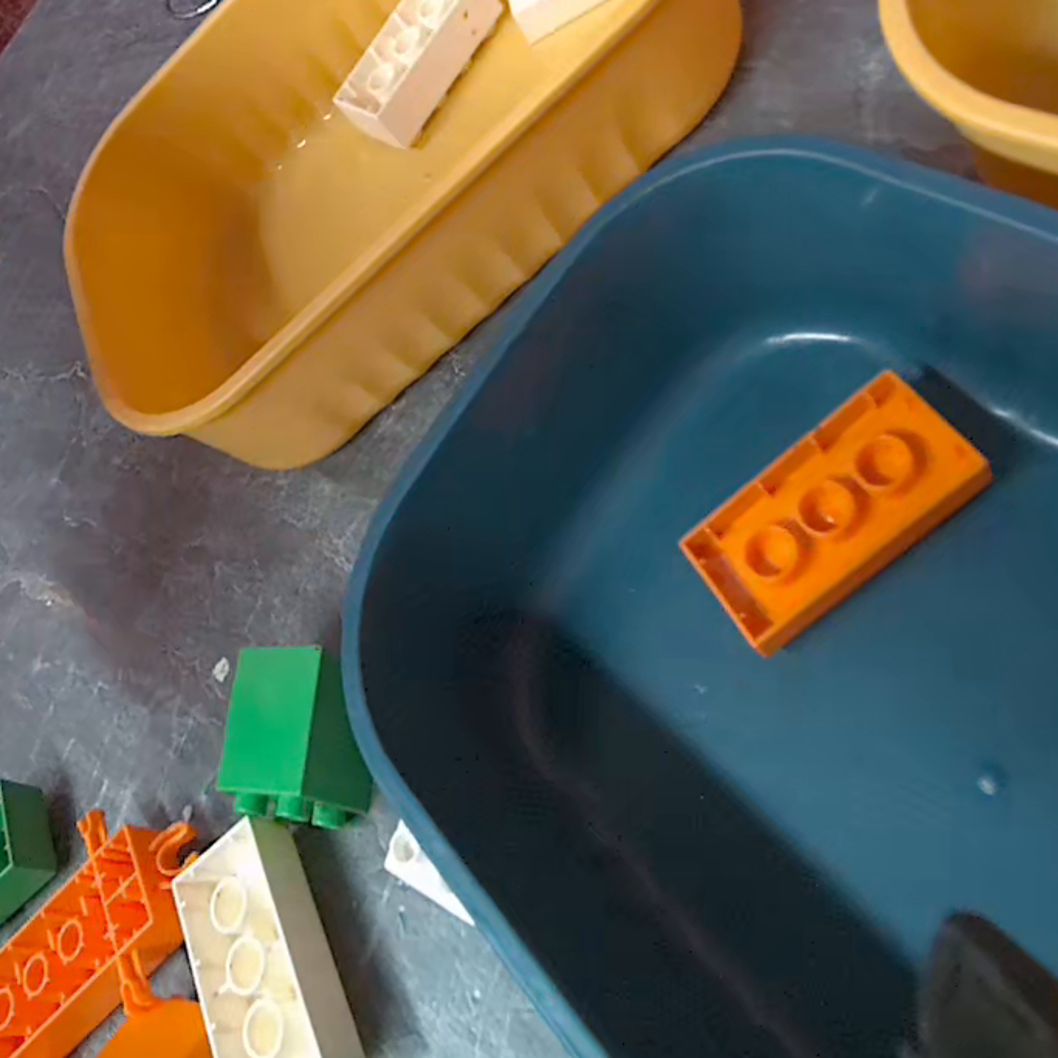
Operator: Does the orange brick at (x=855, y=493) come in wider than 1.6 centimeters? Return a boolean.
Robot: True
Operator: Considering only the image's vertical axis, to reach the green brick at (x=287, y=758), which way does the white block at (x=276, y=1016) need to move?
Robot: Up
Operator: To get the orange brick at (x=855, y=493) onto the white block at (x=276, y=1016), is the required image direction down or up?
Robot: Down
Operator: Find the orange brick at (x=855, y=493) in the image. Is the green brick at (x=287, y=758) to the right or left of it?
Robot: Left
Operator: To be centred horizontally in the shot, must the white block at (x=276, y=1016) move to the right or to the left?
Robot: Right
